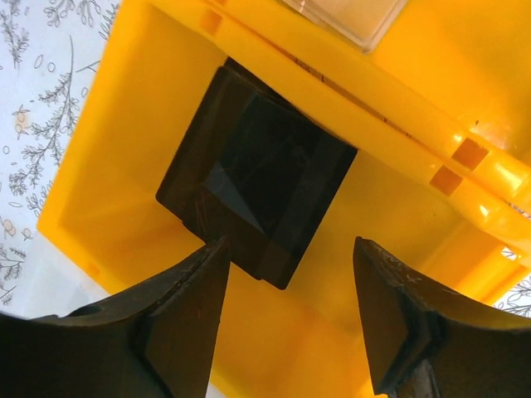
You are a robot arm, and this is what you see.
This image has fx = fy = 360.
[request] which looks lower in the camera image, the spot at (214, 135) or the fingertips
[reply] the fingertips
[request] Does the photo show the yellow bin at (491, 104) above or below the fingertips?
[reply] above
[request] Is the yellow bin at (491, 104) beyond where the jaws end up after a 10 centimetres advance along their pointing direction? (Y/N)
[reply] N
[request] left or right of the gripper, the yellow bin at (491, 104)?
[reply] right
